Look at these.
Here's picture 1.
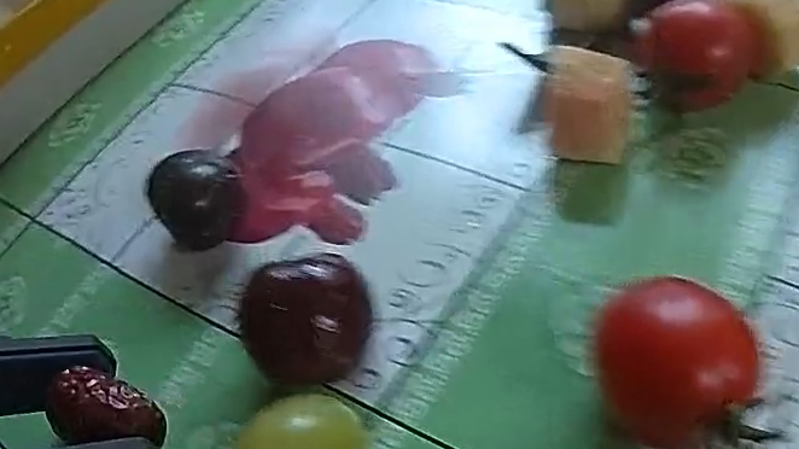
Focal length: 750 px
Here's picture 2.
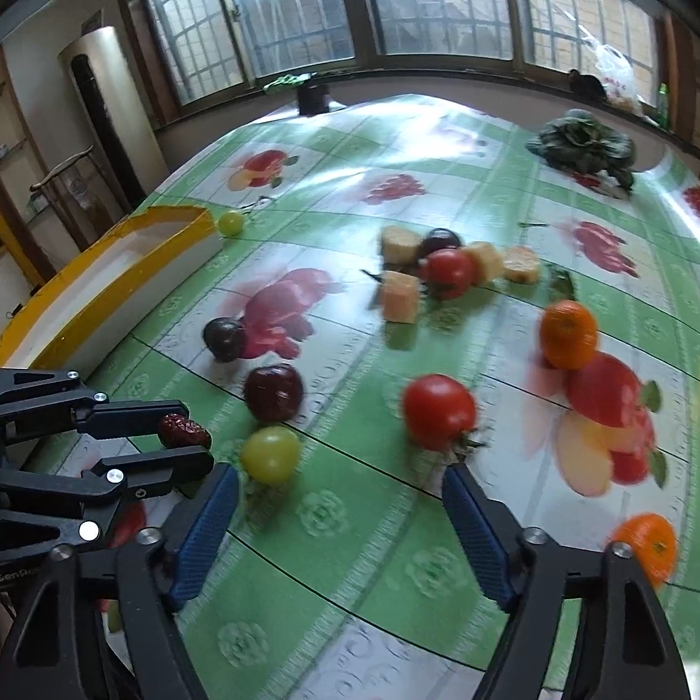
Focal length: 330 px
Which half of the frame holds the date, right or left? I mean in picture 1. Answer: Left
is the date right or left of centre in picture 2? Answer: Left
